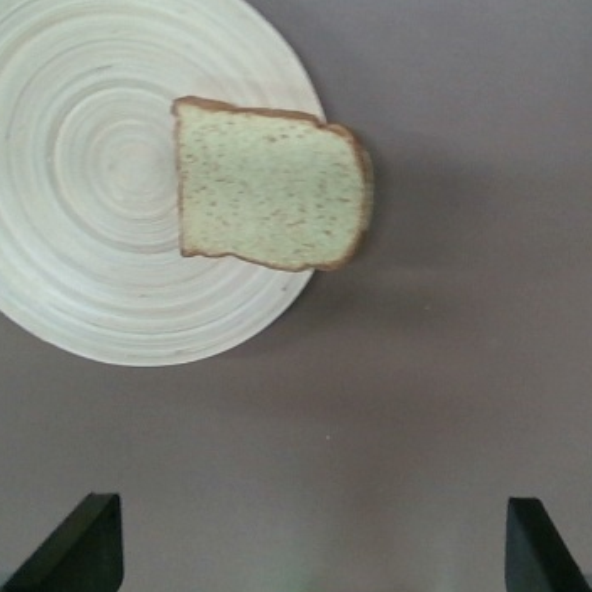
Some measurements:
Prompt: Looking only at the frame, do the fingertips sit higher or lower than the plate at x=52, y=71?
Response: Lower.

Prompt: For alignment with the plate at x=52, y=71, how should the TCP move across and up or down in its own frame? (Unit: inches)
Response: Left by 8.2 in, up by 6.8 in.

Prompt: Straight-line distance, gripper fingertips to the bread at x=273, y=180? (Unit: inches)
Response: 12.1 in.

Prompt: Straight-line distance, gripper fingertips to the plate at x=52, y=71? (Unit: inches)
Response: 16.2 in.

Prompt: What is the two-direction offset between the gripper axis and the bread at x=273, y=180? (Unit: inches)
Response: Left by 1.9 in, up by 3.7 in.

